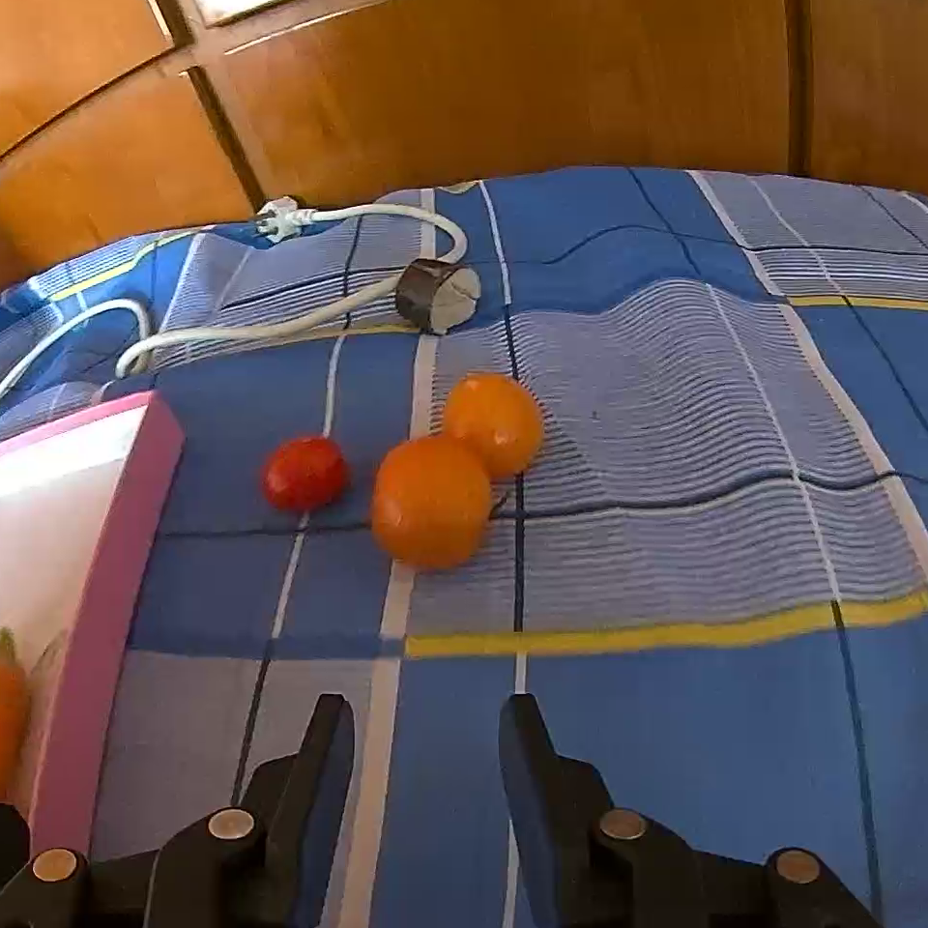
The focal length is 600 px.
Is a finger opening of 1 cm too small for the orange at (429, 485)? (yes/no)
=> Yes
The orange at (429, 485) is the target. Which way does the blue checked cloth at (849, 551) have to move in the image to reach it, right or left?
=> Left
